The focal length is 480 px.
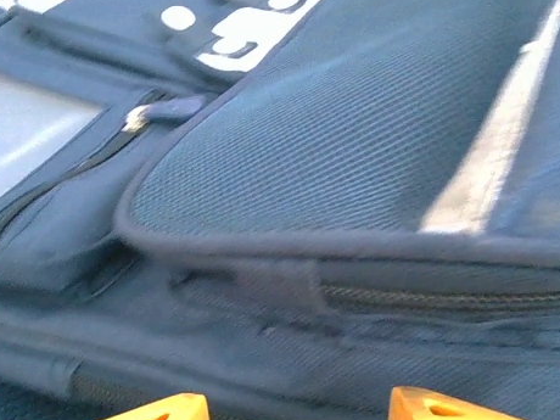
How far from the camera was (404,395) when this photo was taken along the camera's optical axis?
83 mm

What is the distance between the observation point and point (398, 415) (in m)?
0.083

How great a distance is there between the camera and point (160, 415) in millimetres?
79

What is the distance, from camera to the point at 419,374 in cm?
10.3

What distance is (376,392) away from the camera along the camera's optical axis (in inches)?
4.21

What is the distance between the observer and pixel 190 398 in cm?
8.5

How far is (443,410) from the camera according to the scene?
0.078m

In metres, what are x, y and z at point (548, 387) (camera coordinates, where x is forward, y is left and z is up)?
(0.097, -0.057, -0.038)

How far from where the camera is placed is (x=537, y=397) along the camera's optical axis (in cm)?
9.8
